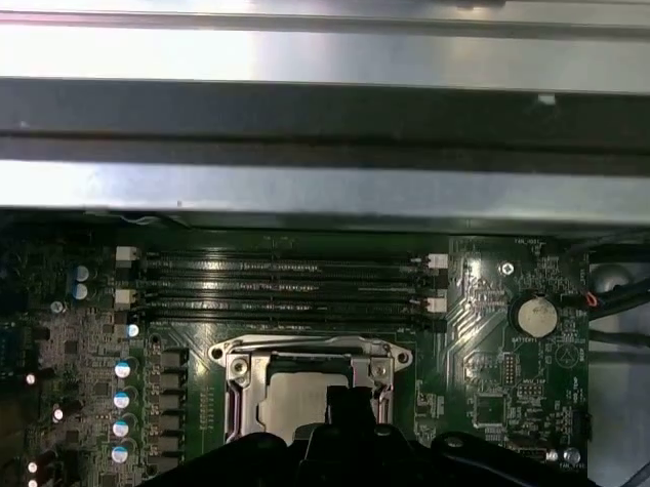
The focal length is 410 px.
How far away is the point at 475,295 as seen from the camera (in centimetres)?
20.7

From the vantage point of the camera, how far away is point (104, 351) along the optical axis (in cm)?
20.3

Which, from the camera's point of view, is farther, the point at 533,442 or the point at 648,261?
the point at 648,261

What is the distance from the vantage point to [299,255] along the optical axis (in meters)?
0.205

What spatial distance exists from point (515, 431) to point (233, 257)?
0.168 meters

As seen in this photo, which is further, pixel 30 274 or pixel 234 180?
pixel 30 274

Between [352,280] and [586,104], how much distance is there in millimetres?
153

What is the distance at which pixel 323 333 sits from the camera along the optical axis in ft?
0.669

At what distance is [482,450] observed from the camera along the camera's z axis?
103mm

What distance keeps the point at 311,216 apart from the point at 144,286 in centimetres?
16.3

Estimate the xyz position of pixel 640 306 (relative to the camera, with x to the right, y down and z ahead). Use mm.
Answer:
(176, 35, 225)

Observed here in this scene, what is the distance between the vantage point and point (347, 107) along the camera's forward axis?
0.059m

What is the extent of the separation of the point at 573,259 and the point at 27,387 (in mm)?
280

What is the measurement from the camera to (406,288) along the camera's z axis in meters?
0.203

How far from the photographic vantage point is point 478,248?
208 millimetres

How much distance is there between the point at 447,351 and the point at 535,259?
6.5cm

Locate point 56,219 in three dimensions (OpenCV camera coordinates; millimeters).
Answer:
(-124, -11, 185)

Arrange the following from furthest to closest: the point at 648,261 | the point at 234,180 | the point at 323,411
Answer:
the point at 648,261 → the point at 323,411 → the point at 234,180

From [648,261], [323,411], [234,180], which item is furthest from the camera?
[648,261]

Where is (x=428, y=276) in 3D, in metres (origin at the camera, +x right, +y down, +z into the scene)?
(0.049, 0.016, 0.195)

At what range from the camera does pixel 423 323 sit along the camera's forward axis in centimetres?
19.4

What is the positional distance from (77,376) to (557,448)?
9.70 inches

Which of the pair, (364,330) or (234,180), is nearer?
(234,180)
